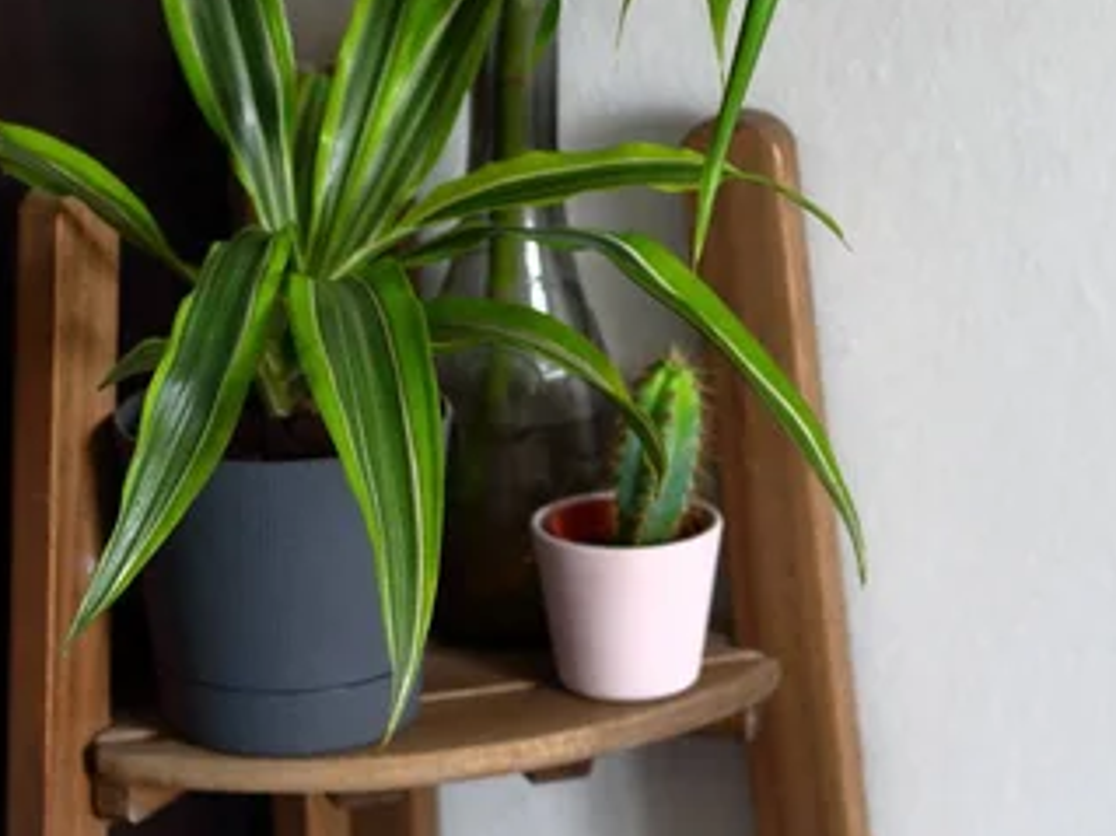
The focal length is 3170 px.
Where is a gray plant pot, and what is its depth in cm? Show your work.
Location: (271, 613)
Edge pixels: (250, 463), (288, 757)
Size in pixels = √((288 − 250)² + (757 − 463)²) = 296 px
True size ≈ 10.9 cm
Depth = focal length × true size ÷ size in pixels = 3170 × 10.9 ÷ 296 = 116.7 cm
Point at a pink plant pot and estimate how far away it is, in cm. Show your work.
Location: (624, 599)
Edge pixels: (568, 498), (676, 694)
Size in pixels = √((676 − 568)² + (694 − 498)²) = 224 px
True size ≈ 8.6 cm
Depth = focal length × true size ÷ size in pixels = 3170 × 8.6 ÷ 224 = 121.7 cm
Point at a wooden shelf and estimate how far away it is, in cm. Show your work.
Location: (435, 739)
Edge pixels: (99, 781), (771, 690)
Size in pixels = √((771 − 99)² + (781 − 690)²) = 678 px
True size ≈ 25.6 cm
Depth = focal length × true size ÷ size in pixels = 3170 × 25.6 ÷ 678 = 119.7 cm
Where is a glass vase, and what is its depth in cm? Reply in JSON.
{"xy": [516, 390], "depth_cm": 128.2}
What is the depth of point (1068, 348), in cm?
132.3
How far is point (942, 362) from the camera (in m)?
1.338
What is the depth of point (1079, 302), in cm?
132.0
